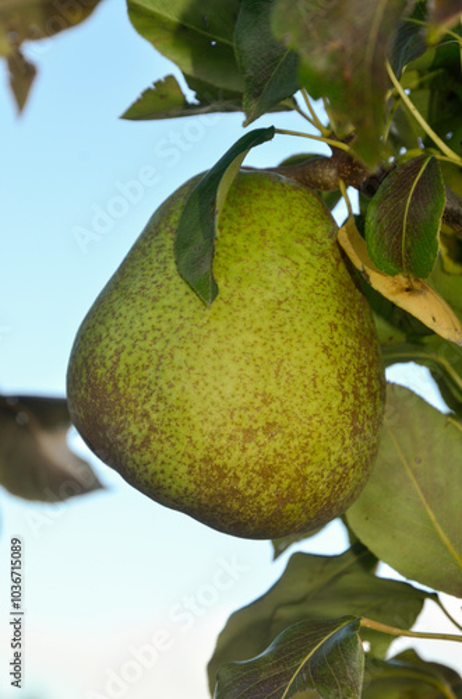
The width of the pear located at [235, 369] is 0.08 meters.
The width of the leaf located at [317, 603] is 0.04 meters.
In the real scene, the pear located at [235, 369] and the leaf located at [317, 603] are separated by 0.11 meters, point to point.
